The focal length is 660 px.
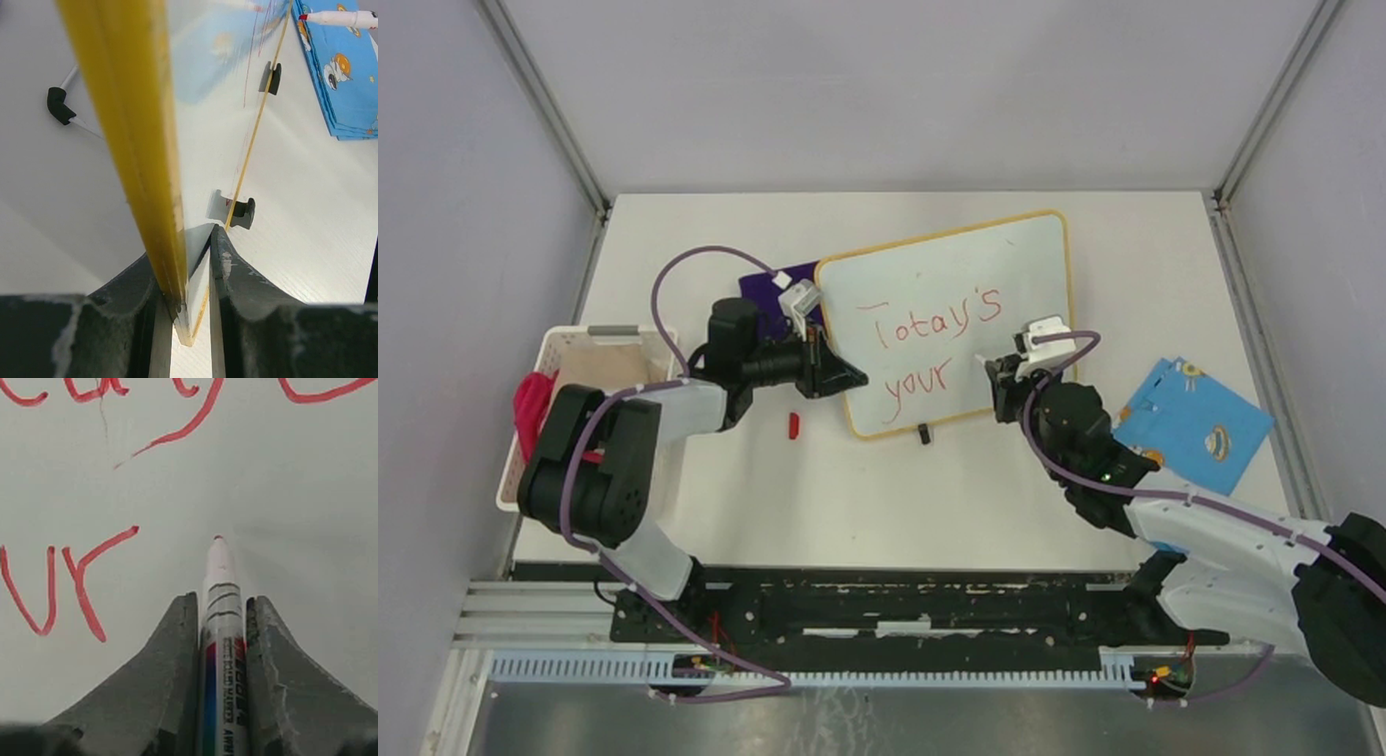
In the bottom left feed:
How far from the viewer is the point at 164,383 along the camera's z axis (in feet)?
0.671

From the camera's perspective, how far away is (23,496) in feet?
0.764

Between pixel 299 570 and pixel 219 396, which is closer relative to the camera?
pixel 219 396

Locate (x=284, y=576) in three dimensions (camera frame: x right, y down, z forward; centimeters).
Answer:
(3.4, 0.3, 22.7)

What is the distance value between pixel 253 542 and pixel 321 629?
1.63 inches

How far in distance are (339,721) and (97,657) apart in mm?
189

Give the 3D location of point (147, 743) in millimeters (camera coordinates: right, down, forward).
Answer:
(-4, 18, 70)

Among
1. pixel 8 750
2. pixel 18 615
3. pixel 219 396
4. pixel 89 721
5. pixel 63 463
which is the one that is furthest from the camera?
pixel 18 615

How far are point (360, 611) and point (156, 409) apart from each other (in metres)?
0.099

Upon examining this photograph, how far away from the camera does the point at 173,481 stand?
8.62 inches

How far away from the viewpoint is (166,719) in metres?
0.082

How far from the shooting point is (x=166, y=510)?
22.4 centimetres

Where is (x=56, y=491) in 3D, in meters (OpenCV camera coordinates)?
(-0.045, -0.026, 0.229)

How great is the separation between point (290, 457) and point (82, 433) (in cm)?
7.0

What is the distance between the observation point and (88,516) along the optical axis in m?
0.231

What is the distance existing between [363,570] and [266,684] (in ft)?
0.444

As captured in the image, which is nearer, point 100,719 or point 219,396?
point 100,719

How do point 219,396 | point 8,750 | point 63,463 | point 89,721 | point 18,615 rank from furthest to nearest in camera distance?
point 18,615, point 63,463, point 219,396, point 89,721, point 8,750

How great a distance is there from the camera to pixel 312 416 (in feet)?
0.656

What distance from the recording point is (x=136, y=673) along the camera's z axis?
9.8 cm

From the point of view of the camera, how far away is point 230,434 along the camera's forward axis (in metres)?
0.208

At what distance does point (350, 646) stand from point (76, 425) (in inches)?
4.83
